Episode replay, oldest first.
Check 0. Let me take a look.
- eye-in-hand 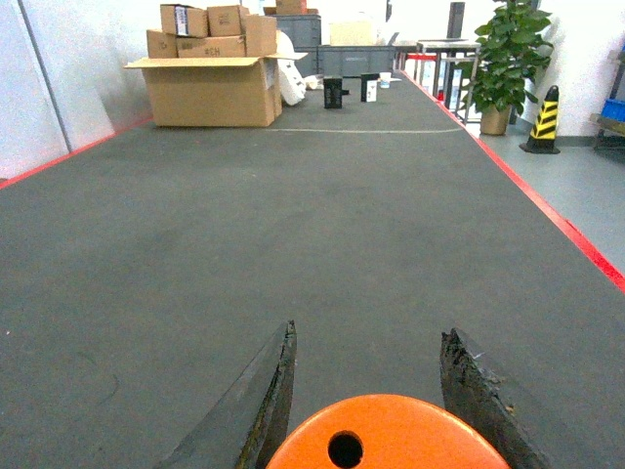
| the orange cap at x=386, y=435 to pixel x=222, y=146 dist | 1301 millimeters. |
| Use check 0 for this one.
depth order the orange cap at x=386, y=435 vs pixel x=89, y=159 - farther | Pixel x=89, y=159. |
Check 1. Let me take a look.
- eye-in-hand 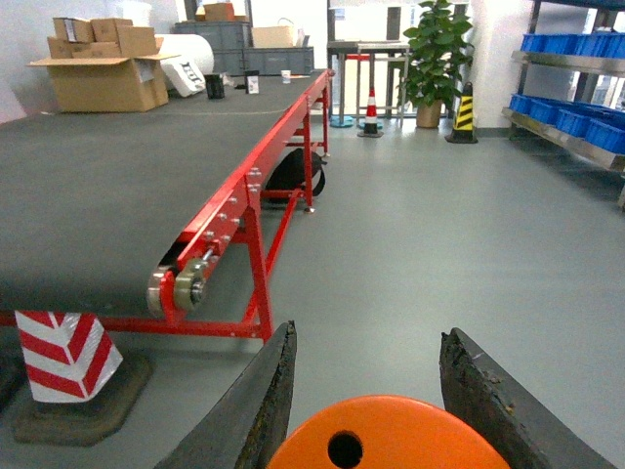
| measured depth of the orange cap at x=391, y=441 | 63 millimeters. |
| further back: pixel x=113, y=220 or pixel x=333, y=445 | Pixel x=113, y=220. |
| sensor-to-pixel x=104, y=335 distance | 1305 millimeters. |
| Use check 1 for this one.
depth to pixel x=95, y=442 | 1207 millimeters. |
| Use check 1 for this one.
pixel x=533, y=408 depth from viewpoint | 66 millimeters. |
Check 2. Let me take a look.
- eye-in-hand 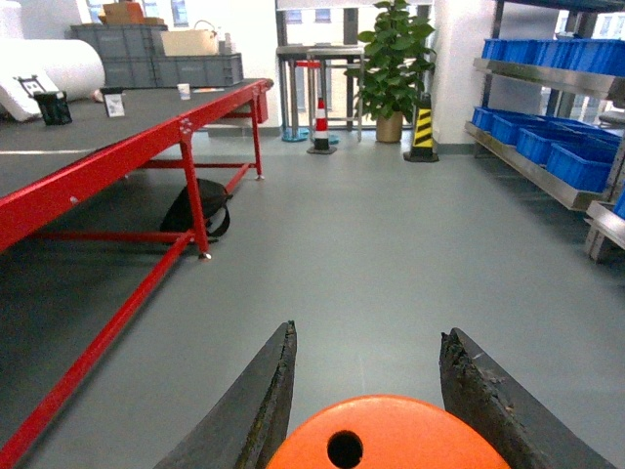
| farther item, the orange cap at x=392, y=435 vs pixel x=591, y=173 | Pixel x=591, y=173. |
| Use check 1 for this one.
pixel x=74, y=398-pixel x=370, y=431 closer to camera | Pixel x=370, y=431. |
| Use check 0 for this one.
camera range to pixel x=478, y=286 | 564 millimeters. |
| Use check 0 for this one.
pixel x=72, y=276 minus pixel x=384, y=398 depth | 539 millimeters. |
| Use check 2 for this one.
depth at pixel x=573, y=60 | 2104 millimeters. |
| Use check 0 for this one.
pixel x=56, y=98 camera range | 1220 millimeters. |
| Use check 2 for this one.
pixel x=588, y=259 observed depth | 2170 millimeters. |
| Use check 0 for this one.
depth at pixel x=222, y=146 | 1276 millimeters. |
